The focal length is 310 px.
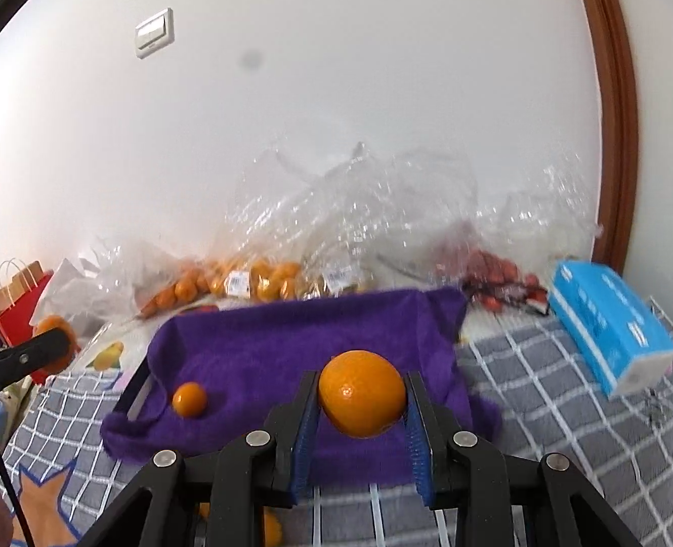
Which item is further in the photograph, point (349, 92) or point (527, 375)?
point (349, 92)

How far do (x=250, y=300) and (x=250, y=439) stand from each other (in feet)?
1.274

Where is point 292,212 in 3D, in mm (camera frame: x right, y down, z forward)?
(-66, -91, 452)

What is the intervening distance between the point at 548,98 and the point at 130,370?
75.0 centimetres

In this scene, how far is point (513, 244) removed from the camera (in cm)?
38.6

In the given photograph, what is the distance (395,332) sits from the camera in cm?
32.8

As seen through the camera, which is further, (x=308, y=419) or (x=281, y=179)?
(x=281, y=179)

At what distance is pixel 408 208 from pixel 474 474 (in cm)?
30.7

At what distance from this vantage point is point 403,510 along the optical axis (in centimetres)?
16.1

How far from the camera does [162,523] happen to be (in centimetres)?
4.1

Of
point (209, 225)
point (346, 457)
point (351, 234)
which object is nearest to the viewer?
point (346, 457)

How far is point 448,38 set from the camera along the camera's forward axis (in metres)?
0.354

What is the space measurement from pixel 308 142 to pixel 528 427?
0.463 metres

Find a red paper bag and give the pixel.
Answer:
(17,310)

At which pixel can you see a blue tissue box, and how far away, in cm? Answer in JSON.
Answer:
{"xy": [608, 321], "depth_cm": 19.5}

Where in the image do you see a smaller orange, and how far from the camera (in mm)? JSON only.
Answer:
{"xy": [362, 396], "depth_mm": 95}

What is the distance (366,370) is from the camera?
0.102 meters

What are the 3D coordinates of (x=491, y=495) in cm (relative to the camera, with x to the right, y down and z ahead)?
(3.3, 4.8, 4.9)

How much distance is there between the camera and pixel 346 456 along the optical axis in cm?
17.9

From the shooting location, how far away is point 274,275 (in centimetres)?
44.4
